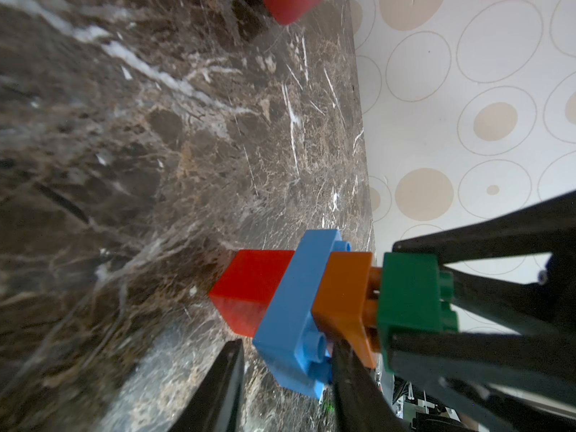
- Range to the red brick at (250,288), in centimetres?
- Approx. 11.6 centimetres.
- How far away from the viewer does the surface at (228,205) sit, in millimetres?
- Approx. 138 millimetres.
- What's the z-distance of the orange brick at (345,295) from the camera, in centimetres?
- Approx. 9.4 centimetres.
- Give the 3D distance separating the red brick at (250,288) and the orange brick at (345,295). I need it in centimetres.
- Approx. 4.6 centimetres.
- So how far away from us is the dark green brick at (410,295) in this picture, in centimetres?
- Approx. 8.4 centimetres.
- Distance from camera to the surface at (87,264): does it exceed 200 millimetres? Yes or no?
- No.
